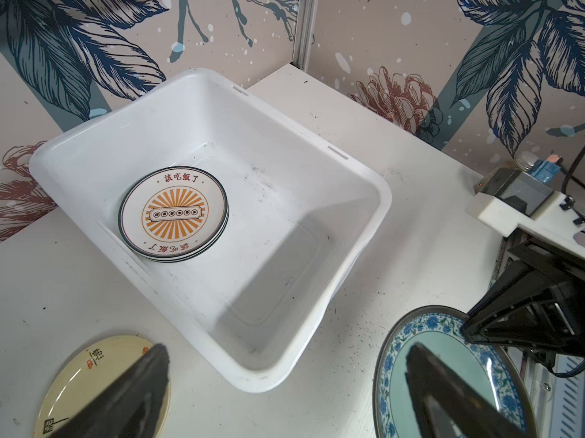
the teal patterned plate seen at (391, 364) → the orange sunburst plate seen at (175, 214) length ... 39.1 centimeters
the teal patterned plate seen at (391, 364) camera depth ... 21.3 centimeters
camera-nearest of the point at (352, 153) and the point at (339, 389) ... the point at (339, 389)
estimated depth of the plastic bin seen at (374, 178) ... 37.2 centimeters
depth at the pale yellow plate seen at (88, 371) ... 33.2 centimeters
